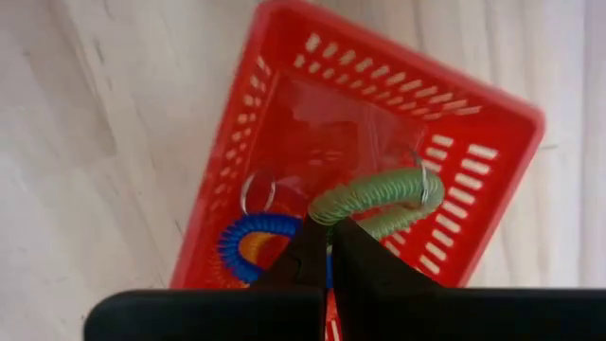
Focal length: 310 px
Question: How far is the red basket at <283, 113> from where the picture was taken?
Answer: 158 millimetres

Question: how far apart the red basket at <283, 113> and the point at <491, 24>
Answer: 123 millimetres

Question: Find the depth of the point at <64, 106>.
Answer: 144 millimetres

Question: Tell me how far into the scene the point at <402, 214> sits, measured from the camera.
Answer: 106 millimetres

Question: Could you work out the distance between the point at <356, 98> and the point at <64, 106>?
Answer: 142 millimetres

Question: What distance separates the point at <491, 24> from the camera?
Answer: 164 millimetres

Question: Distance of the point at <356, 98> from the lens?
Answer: 160 millimetres

